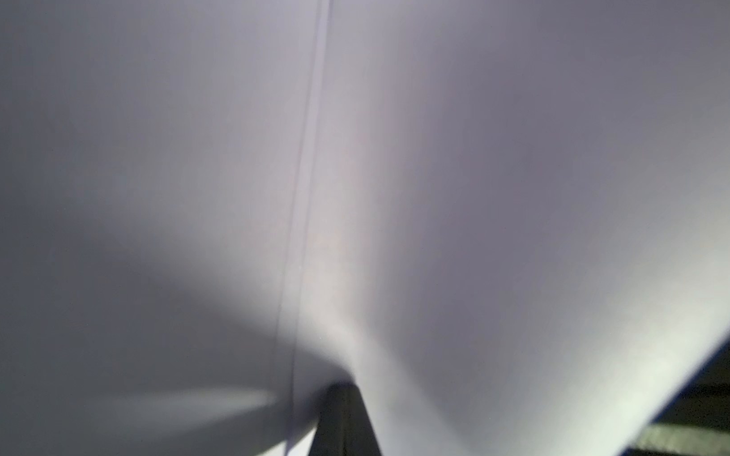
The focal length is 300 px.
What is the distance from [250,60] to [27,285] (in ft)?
0.156

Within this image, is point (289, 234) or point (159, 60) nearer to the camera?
point (159, 60)

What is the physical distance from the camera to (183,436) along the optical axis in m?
0.065

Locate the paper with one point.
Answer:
[515, 147]

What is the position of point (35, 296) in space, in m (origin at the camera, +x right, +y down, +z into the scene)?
(-0.051, 0.010, 0.042)

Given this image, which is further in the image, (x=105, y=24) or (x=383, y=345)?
(x=383, y=345)

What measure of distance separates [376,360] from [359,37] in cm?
8.0

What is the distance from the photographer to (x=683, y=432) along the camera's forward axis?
8.5cm

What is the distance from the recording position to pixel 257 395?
2.89 inches

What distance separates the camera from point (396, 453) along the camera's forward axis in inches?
4.14

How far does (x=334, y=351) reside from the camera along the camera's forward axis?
8.4 centimetres

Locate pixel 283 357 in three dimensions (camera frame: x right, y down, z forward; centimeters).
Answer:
(-2.1, 3.1, 7.5)

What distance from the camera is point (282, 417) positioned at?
0.080m

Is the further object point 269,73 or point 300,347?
point 300,347

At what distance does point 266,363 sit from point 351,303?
2.6cm

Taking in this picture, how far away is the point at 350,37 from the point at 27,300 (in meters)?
0.067

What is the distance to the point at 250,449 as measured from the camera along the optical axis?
7.7 centimetres

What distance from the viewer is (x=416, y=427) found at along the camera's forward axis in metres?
0.104
